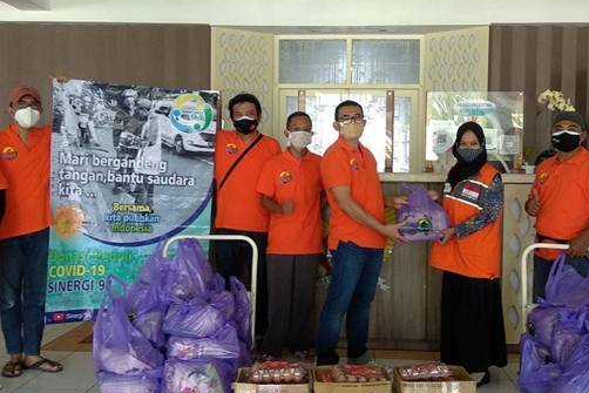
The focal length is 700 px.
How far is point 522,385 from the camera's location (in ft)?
9.89

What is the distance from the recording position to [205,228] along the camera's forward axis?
3.92 meters

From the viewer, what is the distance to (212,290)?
3402 millimetres

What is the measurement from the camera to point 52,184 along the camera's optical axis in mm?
3719

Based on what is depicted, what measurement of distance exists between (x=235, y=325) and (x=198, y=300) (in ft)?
0.89

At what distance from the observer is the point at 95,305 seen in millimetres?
3858

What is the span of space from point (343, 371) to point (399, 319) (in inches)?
57.7

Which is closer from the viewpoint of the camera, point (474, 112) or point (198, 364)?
point (198, 364)

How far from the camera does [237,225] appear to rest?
3.91 metres

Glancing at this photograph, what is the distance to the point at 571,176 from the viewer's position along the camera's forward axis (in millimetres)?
3431

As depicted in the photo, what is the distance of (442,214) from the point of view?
11.2 feet

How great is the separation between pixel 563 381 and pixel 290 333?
156 centimetres

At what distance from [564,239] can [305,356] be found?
155cm

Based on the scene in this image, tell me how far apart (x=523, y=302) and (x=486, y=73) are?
4.71 metres

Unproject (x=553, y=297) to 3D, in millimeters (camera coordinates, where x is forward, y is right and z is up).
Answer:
(3163, 1182, -461)

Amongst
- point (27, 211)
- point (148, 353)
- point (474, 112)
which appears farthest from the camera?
point (474, 112)

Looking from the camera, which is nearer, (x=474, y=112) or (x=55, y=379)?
(x=55, y=379)

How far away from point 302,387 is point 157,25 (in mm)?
6058

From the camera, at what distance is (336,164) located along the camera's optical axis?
11.3ft

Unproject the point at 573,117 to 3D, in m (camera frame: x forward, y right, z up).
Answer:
(3.49, 1.40, 0.39)

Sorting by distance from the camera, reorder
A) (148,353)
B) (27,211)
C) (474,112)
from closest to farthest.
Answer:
1. (148,353)
2. (27,211)
3. (474,112)

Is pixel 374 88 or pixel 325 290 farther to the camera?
pixel 374 88

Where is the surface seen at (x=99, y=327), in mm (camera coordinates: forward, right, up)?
(2948, -821, -553)
